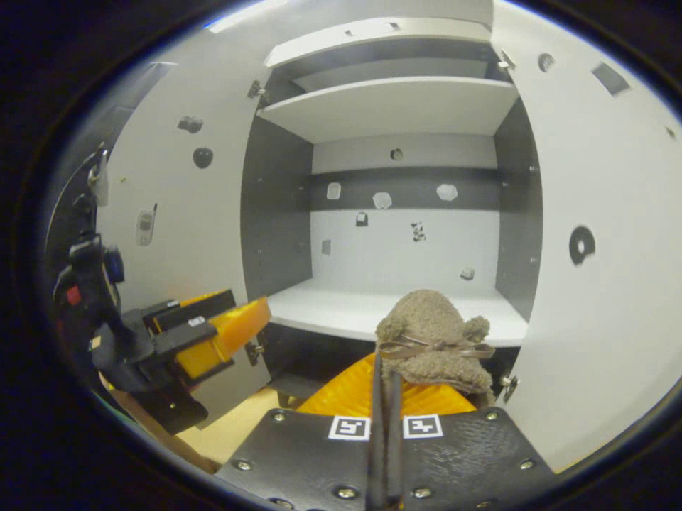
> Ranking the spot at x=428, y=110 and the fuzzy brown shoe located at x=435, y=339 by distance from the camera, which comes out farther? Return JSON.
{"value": "spot at x=428, y=110"}
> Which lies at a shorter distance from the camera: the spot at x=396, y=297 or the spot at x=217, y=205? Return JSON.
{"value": "spot at x=217, y=205"}
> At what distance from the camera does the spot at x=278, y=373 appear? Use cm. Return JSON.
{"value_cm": 44.3}
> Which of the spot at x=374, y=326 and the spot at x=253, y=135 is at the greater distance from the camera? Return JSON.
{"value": "spot at x=253, y=135"}
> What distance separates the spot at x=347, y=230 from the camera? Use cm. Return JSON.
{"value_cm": 61.7}
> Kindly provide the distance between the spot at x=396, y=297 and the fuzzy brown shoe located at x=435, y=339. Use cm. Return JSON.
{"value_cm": 38.8}
